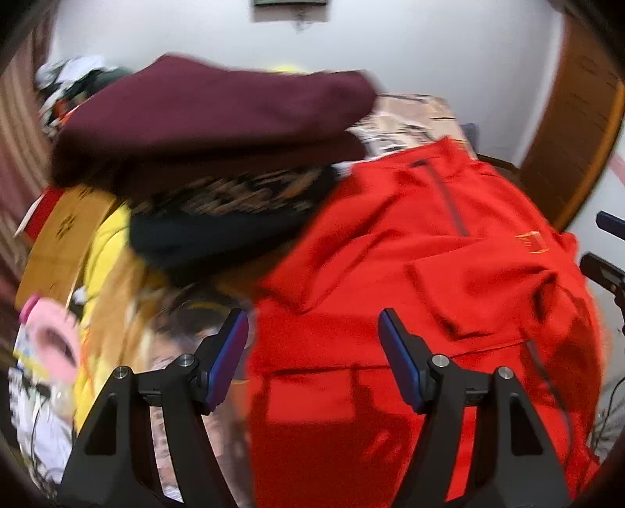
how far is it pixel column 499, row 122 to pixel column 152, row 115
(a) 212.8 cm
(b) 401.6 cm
a
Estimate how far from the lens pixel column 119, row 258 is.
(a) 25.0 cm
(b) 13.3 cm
a
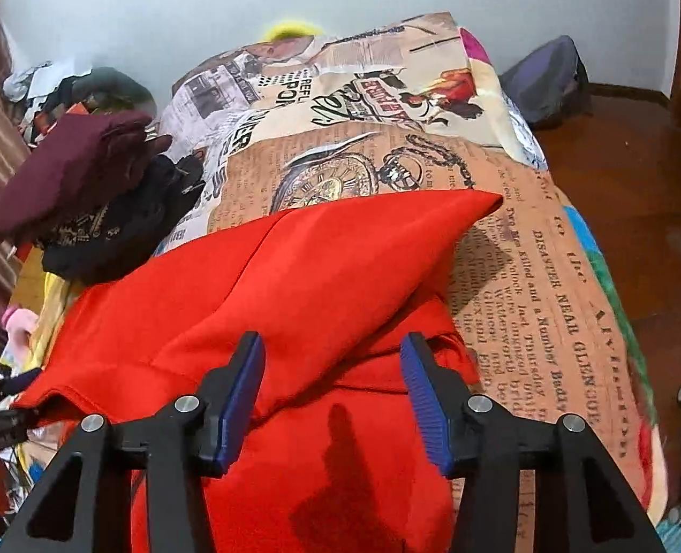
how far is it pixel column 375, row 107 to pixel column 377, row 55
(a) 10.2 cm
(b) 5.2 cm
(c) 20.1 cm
c
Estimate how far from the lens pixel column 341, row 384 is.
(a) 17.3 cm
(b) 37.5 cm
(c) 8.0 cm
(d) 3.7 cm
a
